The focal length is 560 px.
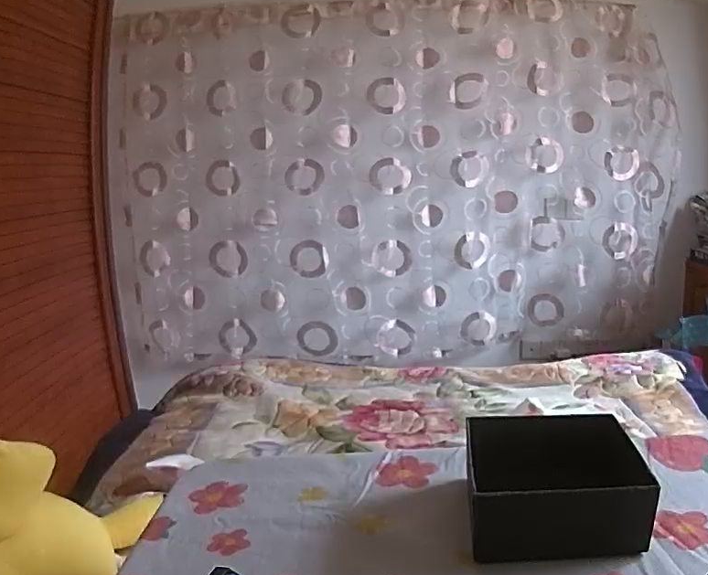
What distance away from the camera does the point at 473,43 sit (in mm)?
2047

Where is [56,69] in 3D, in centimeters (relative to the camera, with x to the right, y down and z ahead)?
(-64.8, -48.8, 101.9)

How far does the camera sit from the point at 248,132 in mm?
2137

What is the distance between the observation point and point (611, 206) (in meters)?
2.100

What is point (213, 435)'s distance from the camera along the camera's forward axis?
1124mm

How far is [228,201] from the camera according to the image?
2.183m

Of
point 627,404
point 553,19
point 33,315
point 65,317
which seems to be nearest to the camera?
point 33,315

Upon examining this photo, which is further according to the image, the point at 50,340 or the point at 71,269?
the point at 71,269

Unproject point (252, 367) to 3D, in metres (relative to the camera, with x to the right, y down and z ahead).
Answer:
(-0.281, 0.207, 1.516)

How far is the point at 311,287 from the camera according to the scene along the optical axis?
223.1 cm

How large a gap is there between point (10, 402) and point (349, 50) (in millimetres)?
1727

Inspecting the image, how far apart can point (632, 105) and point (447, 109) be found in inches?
29.84

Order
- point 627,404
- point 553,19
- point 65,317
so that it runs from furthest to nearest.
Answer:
1. point 553,19
2. point 627,404
3. point 65,317

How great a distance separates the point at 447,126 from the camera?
6.912 feet

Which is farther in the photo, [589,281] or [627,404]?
[589,281]

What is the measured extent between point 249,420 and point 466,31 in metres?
1.668

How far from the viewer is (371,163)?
7.028 ft

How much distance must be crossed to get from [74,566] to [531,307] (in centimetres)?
197.8

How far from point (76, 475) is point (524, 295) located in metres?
1.763

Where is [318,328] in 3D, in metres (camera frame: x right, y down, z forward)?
(-0.141, 0.161, 2.255)

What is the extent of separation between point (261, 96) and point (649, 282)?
175.4 centimetres

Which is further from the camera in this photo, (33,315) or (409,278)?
(409,278)

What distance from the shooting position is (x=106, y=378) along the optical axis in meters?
1.258
